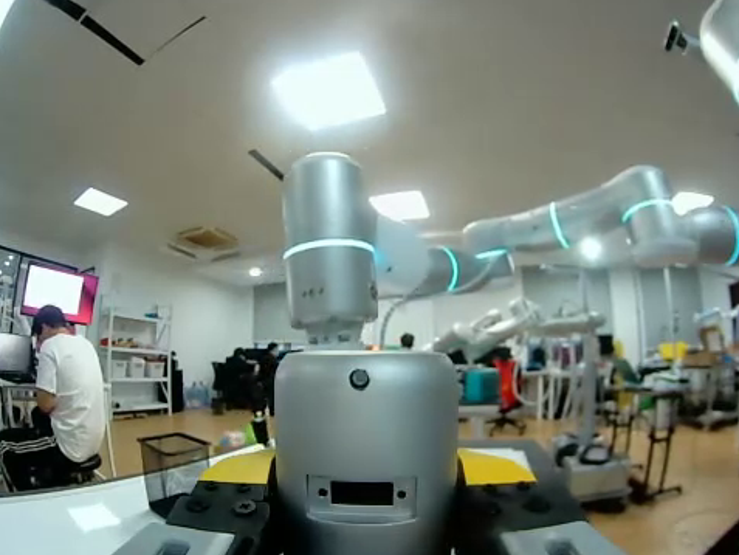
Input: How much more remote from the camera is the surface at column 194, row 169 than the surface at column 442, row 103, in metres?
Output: 0.62 m
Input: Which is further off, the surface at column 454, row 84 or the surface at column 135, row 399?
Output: the surface at column 135, row 399
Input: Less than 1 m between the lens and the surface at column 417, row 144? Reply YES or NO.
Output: NO
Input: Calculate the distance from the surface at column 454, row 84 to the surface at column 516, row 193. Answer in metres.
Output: 1.65 m
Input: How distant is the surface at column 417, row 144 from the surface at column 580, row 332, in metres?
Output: 1.87 m
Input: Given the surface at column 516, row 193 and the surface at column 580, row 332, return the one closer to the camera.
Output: the surface at column 580, row 332
